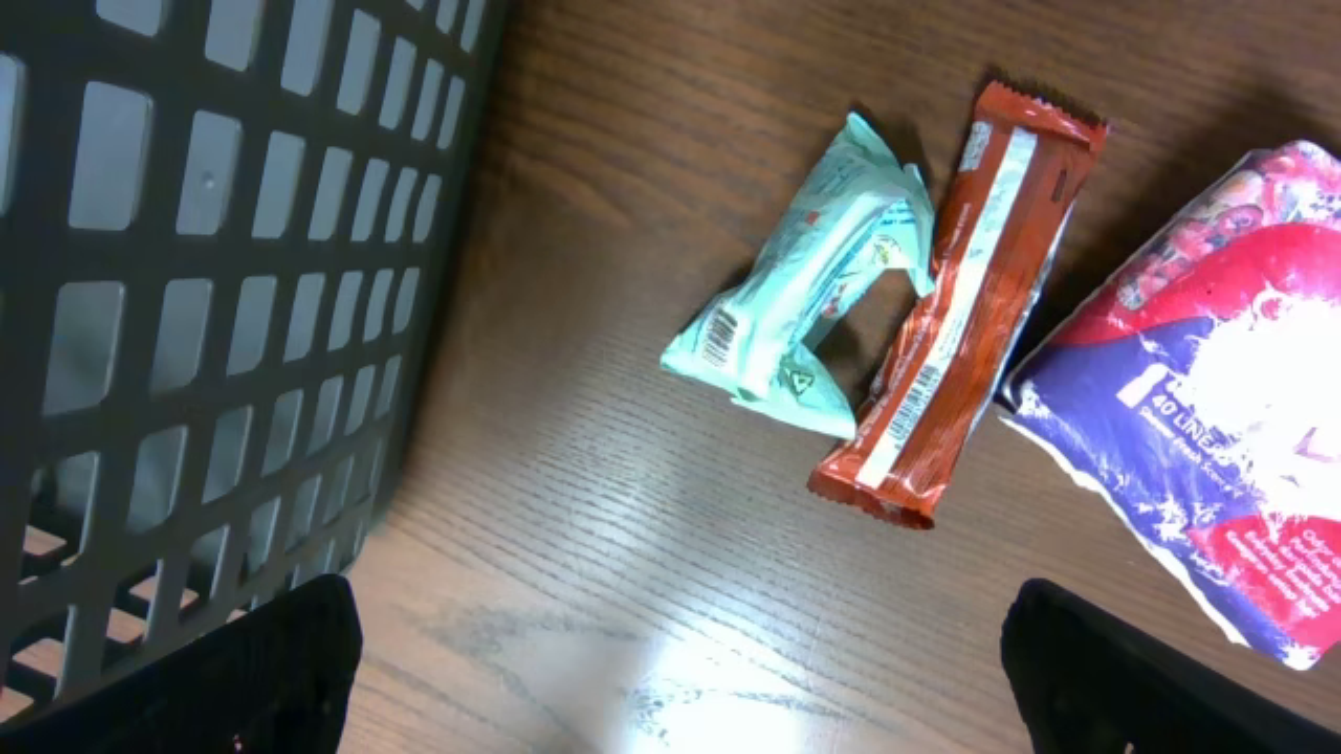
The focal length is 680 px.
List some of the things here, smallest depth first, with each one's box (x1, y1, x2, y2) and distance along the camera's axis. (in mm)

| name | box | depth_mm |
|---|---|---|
| black plastic basket | [0, 0, 505, 723] | 151 |
| pink purple plastic package | [1002, 142, 1341, 670] | 217 |
| crumpled turquoise wrapper | [662, 113, 935, 440] | 238 |
| brown snack bar wrapper | [809, 82, 1106, 528] | 247 |

